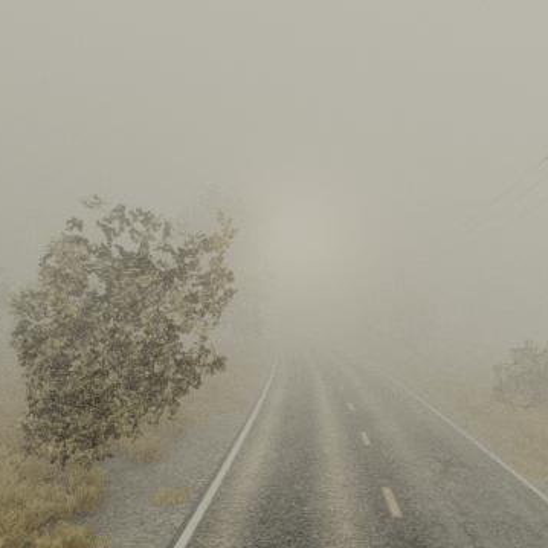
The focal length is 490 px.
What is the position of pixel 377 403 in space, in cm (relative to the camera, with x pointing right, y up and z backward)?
(455, -543, -2091)

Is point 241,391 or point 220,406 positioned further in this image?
point 241,391

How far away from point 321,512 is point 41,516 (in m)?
4.85

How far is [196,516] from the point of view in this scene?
9699mm

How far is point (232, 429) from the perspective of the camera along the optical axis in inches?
663

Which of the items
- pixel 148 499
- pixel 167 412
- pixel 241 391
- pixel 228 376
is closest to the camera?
pixel 148 499

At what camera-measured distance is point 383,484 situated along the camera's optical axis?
11024mm

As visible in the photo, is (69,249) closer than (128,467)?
Yes

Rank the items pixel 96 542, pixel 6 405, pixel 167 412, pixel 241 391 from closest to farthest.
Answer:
pixel 96 542 → pixel 167 412 → pixel 6 405 → pixel 241 391

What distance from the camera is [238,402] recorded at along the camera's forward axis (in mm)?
21352

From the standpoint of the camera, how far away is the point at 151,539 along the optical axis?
9.14m

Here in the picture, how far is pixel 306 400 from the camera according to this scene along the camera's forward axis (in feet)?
69.4

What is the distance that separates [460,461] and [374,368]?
22.8 m

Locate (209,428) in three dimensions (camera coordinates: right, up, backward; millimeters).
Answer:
(-1857, -4897, -17069)

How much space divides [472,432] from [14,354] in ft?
84.8

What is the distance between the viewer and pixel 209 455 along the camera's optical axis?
1401 centimetres

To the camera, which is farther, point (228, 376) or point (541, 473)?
point (228, 376)

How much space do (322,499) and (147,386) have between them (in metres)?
4.15

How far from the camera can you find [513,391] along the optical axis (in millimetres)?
21733

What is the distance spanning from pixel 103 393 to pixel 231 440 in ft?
18.1

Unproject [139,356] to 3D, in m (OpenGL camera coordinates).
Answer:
(-2.50, -1.56, -10.45)

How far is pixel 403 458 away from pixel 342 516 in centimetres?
427
